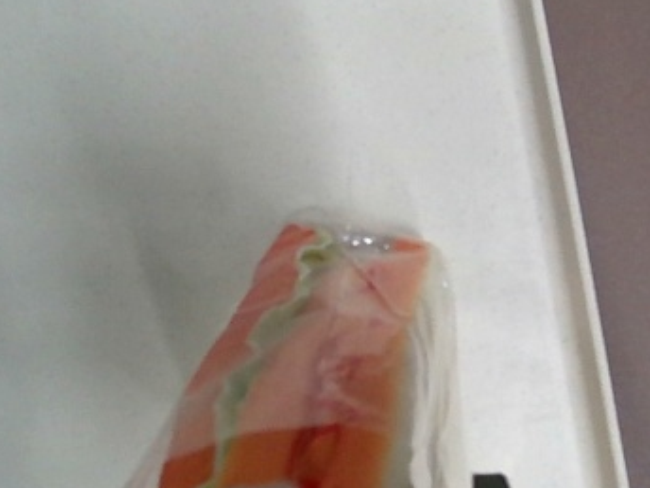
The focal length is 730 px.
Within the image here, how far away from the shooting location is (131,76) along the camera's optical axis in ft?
0.733

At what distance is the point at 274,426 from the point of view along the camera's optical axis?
0.122 metres

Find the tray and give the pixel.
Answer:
[59, 78]

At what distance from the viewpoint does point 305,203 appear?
0.222 m

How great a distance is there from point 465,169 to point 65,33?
12.7cm

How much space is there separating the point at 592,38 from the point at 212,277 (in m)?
0.140

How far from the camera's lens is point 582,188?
0.733ft

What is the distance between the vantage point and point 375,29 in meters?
0.224

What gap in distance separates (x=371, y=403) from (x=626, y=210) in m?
0.135

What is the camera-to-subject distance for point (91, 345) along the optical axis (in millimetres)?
221

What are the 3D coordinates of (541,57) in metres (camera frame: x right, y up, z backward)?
(0.068, 0.058, -0.223)

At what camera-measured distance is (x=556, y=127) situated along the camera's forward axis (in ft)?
0.726

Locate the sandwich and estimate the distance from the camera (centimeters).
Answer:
(325, 383), 13.3 centimeters

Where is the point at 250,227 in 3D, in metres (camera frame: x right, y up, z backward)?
(-0.022, 0.005, -0.222)

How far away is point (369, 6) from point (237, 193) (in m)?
0.070

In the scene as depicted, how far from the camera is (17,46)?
0.224 m
